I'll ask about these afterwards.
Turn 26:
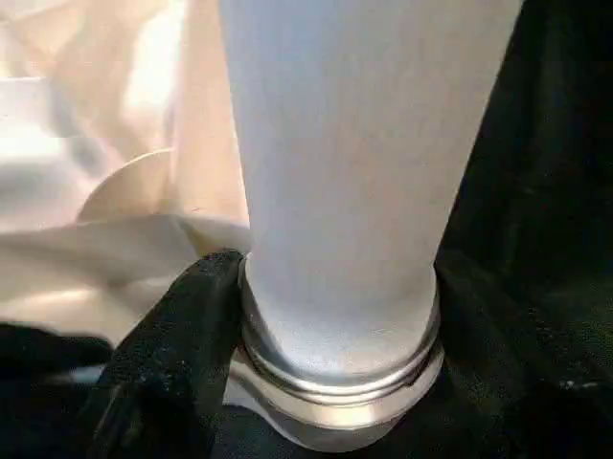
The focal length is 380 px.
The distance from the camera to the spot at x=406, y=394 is 3.3 in.
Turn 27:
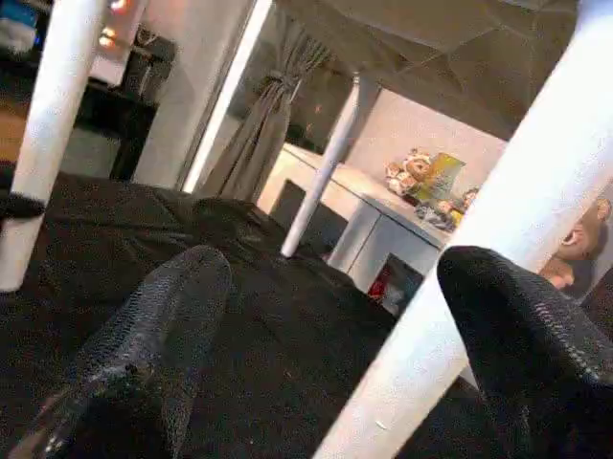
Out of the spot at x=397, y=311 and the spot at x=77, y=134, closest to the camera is the spot at x=397, y=311.
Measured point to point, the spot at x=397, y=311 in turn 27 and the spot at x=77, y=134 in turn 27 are 55.8 in apart.
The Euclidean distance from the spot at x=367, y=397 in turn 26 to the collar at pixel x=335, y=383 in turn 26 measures 0.3 in.
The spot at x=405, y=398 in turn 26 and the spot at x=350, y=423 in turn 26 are 0.5 in apart.
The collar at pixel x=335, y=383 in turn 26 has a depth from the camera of 3.1 in.
